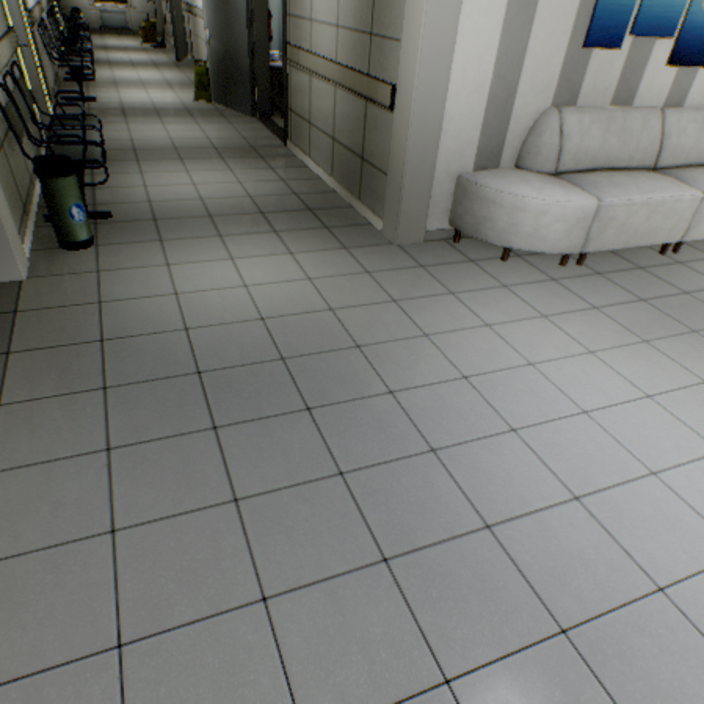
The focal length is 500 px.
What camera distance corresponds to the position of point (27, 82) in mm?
6036

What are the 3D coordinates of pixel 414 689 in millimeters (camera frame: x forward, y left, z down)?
(1544, -208, 1125)

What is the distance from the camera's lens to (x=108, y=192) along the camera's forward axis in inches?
211

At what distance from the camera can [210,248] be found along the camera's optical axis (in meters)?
4.38

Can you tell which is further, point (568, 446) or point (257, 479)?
point (568, 446)

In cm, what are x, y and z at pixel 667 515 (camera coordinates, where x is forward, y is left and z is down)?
(225, -147, 77)

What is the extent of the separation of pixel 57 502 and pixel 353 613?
1349 millimetres

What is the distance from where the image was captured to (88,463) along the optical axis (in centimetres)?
229

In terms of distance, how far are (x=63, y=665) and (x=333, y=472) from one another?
1.25m

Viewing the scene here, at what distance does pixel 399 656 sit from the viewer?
1.63 meters

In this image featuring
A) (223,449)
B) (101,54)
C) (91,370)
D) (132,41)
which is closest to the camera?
(223,449)

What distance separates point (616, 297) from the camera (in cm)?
415

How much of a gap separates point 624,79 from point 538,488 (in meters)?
4.18

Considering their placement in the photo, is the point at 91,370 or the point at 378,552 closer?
the point at 378,552

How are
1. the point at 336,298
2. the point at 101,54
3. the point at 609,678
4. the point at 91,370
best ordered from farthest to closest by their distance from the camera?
the point at 101,54
the point at 336,298
the point at 91,370
the point at 609,678

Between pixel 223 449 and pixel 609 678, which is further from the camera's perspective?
pixel 223 449

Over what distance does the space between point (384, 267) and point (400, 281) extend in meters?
0.27

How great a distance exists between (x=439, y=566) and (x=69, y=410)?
6.58ft

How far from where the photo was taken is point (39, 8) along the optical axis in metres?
9.24

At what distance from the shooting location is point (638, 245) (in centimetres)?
471

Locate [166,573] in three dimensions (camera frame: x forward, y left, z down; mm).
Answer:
(1844, 713, 855)

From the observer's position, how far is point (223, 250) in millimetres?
4376

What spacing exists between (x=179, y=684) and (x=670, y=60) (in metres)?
5.98
